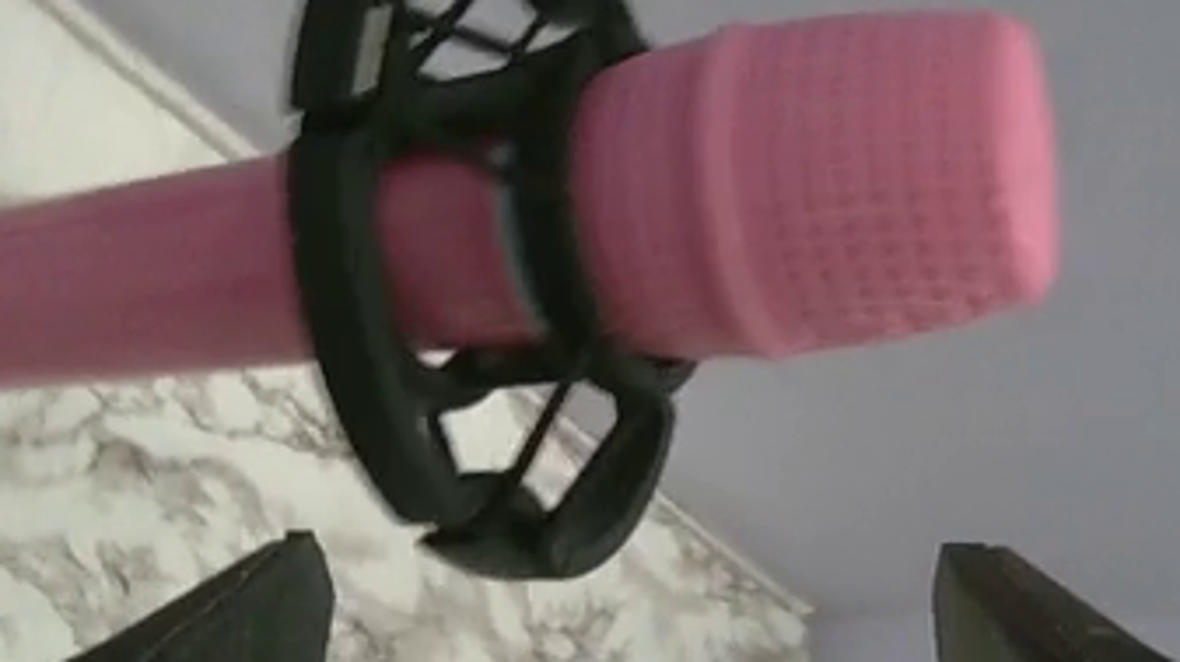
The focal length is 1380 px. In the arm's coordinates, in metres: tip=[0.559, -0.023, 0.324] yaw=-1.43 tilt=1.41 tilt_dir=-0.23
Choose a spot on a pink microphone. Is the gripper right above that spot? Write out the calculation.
Pink microphone: at (849, 187)
Spot straight below the gripper: left of the picture
Offset right in the picture ≈ 0.013 m
Offset up in the picture ≈ 0.047 m
Picture right, in the arm's axes = (cos(yaw), sin(yaw)) = (cos(-1.43), sin(-1.43)) = (0.140, -0.990)
Picture up, in the arm's axes = (-sin(yaw), cos(yaw)) = (0.990, 0.140)
Move = offset right × picture right + offset up × picture up = 0.013 × (0.140, -0.990) + 0.047 × (0.990, 0.140) = (0.048, -0.006) m
Goal = tip + move = (0.559, -0.023) + (0.048, -0.006) = (0.607, -0.029) m
Distance to move = √(0.048² + (-0.006)²) = 0.048 m
Lined up (within 0.02 m)? 0.048 ≥ 0.02, so no
